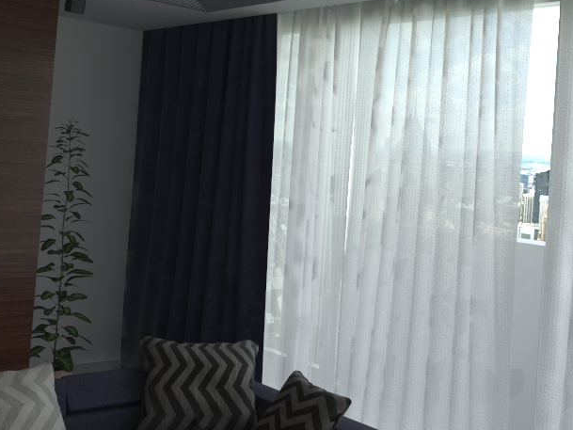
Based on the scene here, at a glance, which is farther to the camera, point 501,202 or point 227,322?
point 227,322

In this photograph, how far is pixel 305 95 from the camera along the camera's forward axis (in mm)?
4897

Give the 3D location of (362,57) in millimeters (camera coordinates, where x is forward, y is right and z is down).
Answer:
(4558, 424, -873)

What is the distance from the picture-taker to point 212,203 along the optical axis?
18.1 feet

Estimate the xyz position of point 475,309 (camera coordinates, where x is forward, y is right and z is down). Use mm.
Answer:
(3940, 886, 437)

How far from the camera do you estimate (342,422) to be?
12.6ft

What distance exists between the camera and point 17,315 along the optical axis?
4.69m

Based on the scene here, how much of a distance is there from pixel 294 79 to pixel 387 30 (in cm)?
83

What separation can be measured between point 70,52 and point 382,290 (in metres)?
2.90

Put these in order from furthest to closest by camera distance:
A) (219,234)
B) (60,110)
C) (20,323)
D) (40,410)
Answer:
(60,110)
(219,234)
(20,323)
(40,410)

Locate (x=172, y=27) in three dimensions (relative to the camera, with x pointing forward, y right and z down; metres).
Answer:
(5.86, -0.82, -1.34)

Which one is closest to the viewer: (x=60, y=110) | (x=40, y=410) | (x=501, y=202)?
(x=40, y=410)

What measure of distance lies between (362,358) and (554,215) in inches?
56.6

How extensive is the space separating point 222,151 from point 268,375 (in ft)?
4.67

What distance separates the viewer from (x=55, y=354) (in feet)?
17.8

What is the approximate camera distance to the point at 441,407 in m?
4.16

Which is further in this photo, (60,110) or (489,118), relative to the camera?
(60,110)

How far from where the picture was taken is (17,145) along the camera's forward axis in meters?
4.57

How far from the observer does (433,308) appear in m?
4.13

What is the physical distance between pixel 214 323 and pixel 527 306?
224 centimetres

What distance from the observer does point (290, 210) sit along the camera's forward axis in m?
4.94

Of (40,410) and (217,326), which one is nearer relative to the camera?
(40,410)

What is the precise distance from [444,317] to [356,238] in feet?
2.34
